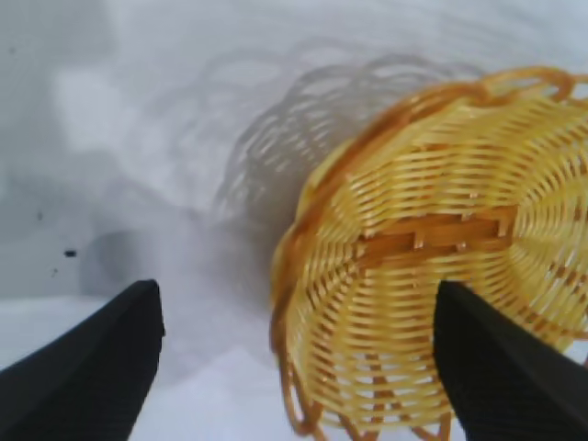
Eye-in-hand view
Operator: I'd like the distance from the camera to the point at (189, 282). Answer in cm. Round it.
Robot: Somewhere near 16 centimeters.
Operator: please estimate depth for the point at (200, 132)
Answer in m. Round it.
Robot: Roughly 0.15 meters.
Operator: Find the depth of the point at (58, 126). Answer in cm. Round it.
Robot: Around 14 centimeters.
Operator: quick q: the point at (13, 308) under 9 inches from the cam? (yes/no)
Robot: Yes
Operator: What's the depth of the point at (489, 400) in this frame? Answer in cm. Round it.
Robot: Somewhere near 8 centimeters.
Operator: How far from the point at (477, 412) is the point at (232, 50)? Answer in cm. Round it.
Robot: Around 12 centimeters, point to point.
